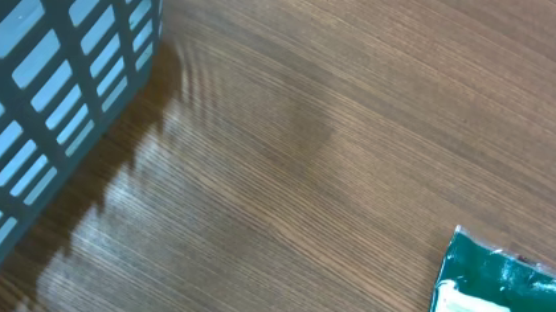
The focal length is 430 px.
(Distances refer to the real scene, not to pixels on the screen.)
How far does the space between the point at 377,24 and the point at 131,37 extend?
0.749ft

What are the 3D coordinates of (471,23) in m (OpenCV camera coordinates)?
(0.180, -0.123, 0.409)

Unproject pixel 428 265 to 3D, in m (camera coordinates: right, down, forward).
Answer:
(0.111, 0.081, 0.315)

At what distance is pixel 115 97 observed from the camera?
0.280m

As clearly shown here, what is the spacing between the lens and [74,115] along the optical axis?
0.777ft

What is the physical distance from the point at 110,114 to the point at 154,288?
0.122m

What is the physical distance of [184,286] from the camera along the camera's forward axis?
28.6 centimetres

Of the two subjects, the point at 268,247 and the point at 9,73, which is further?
the point at 268,247

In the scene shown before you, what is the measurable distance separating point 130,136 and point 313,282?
0.172 meters

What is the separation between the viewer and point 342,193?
12.88 inches

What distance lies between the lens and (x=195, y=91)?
1.124 feet

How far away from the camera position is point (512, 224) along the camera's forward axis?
0.337 meters

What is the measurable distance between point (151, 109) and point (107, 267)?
0.403 feet

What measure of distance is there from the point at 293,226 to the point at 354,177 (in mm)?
63

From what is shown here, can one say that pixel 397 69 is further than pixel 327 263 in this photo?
Yes

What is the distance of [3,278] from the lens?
27.2cm

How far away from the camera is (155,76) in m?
0.343

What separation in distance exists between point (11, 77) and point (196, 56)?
197 mm

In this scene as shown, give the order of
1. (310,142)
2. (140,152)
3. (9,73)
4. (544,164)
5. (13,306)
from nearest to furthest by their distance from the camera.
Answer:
(9,73)
(13,306)
(140,152)
(310,142)
(544,164)

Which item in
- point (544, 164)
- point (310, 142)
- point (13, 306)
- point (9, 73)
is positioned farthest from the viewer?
point (544, 164)

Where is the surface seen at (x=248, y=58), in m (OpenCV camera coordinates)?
(-0.025, -0.079, 0.361)

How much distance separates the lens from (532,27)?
0.418m

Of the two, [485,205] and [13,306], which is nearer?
[13,306]
